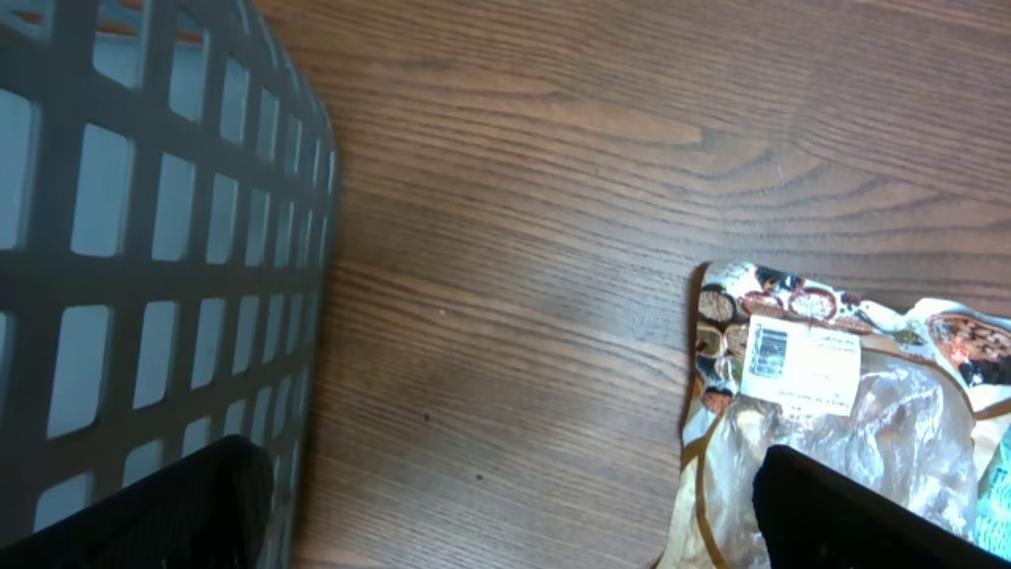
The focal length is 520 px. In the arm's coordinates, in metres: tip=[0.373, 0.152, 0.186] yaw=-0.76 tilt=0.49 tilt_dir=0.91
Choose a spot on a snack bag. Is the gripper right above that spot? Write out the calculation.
Snack bag: at (841, 378)
Spot straight below the gripper: (523, 356)
Error right in the image ~ 0.153 m
Error up in the image ~ -0.004 m
Image right, in the arm's axes = (cos(yaw), sin(yaw)) = (cos(-0.76), sin(-0.76)) = (0.725, -0.689)
Image up, in the arm's axes = (-sin(yaw), cos(yaw)) = (0.689, 0.725)
Move = error right * image right + error up * image up = 0.153 * (0.725, -0.689) + (-0.004) * (0.689, 0.725) = (0.108, -0.108) m
Target = tip + move = (0.373, 0.152) + (0.108, -0.108) = (0.481, 0.044) m
Distance to move = sqrt(0.108**2 + (-0.108)**2) = 0.153 m
Lined up (within 0.02 m)? 0.153 >= 0.02, so no
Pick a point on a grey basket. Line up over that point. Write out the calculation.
Grey basket: at (169, 176)
Spot straight below the gripper: (523, 356)
Error right in the image ~ -0.090 m
Error up in the image ~ 0.062 m
Image right, in the arm's axes = (cos(yaw), sin(yaw)) = (cos(-0.76), sin(-0.76)) = (0.725, -0.689)
Image up, in the arm's axes = (-sin(yaw), cos(yaw)) = (0.689, 0.725)
Move = error right * image right + error up * image up = -0.090 * (0.725, -0.689) + 0.062 * (0.689, 0.725) = (-0.023, 0.107) m
Target = tip + move = (0.373, 0.152) + (-0.023, 0.107) = (0.350, 0.259) m
Distance to move = sqrt((-0.023)**2 + 0.107**2) = 0.109 m
Lined up already (within 0.02 m)? 0.109 >= 0.02, so no
